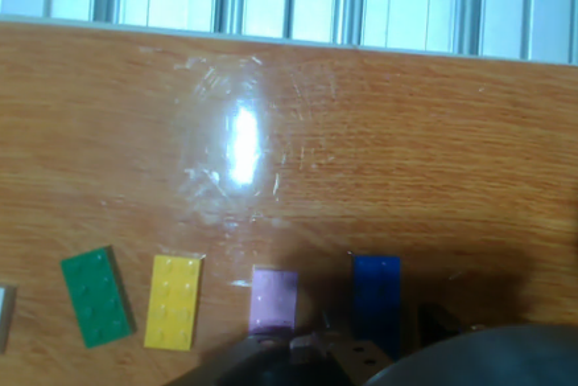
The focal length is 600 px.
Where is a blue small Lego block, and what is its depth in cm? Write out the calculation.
Pixel: (376, 291)
Edge pixels: (353, 307), (399, 308)
Apparent span = √((399 − 353)² + (308 − 307)²) = 46 px
Actual span ≈ 1.6 cm
Depth = focal length × actual span / apparent span = 600 × 1.6 / 46 = 20.9 cm
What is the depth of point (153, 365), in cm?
21.7
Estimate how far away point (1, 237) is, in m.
0.217
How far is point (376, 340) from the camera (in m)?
0.213
